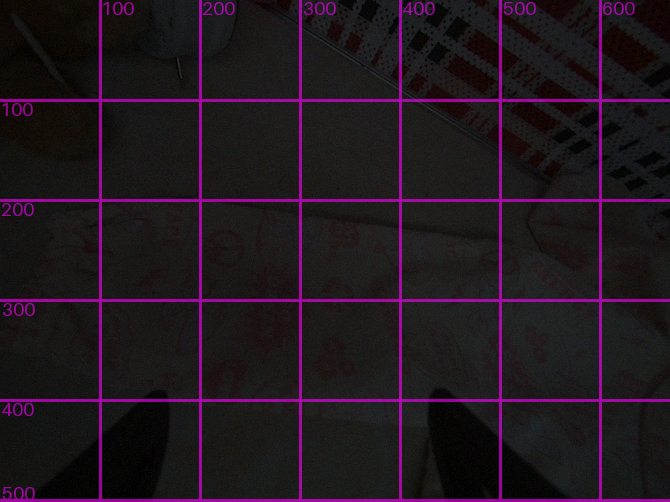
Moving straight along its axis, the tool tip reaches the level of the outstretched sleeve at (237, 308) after 10.9 cm.
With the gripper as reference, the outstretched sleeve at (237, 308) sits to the left.
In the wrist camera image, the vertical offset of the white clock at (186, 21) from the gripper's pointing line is 12.9 cm up.
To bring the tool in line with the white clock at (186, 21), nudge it left.
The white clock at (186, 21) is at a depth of 22.3 cm.
